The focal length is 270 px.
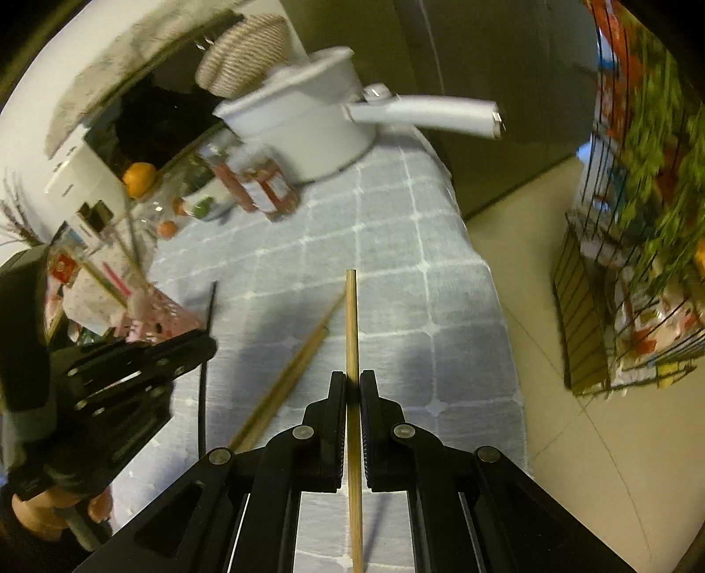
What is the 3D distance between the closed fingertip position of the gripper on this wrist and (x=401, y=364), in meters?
0.109

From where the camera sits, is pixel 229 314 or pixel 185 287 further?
pixel 185 287

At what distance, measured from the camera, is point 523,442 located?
0.164 metres

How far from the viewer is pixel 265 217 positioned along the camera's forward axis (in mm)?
399

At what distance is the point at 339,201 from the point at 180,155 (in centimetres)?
45.2

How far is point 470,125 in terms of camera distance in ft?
0.749

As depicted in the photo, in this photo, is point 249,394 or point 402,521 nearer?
point 402,521

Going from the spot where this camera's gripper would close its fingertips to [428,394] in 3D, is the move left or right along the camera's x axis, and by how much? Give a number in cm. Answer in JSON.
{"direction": "right", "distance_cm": 5.9}

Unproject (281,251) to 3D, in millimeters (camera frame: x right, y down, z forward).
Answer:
(-98, -78, 348)

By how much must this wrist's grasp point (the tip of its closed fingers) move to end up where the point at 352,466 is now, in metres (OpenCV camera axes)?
(-0.002, 0.035, -0.020)

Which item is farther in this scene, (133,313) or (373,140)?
(373,140)

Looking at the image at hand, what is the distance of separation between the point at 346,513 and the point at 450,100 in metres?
0.430

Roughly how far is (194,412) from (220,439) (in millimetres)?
59

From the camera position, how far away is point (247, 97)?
9.92 inches

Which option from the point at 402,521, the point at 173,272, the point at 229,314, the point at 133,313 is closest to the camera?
the point at 402,521

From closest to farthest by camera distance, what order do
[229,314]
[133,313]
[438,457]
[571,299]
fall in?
[438,457], [133,313], [229,314], [571,299]

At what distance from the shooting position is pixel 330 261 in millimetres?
312

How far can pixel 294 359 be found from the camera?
10.44 inches

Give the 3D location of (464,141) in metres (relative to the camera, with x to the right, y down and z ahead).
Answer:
(0.232, -0.356, 0.460)

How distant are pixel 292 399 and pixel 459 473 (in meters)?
0.210

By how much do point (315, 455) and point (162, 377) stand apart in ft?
0.382

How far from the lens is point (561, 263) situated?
1.359ft

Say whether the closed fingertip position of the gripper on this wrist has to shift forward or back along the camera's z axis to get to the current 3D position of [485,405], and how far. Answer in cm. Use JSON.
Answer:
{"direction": "forward", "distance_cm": 5.9}

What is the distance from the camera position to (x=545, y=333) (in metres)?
0.469

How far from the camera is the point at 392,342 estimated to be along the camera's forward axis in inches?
9.54

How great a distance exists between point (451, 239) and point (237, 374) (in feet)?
0.914

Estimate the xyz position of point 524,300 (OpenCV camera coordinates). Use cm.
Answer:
(37.6, -2.1, 51.7)
